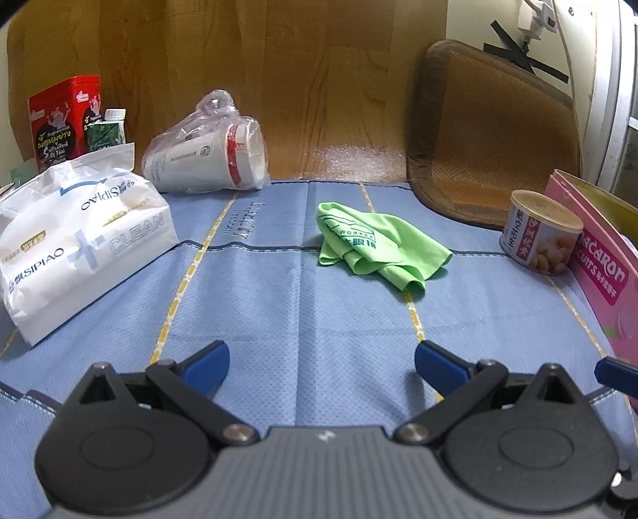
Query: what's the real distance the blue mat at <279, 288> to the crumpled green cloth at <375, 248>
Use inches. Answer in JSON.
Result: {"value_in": 2.9}
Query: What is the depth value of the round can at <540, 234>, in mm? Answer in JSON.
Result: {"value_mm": 214}
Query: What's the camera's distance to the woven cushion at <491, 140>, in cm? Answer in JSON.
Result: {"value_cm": 37.9}
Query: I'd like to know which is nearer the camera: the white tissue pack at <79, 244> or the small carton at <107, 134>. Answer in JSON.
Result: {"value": "white tissue pack"}
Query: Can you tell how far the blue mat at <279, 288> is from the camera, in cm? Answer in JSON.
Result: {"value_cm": 19.7}
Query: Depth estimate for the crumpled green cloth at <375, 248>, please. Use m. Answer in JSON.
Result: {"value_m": 0.214}
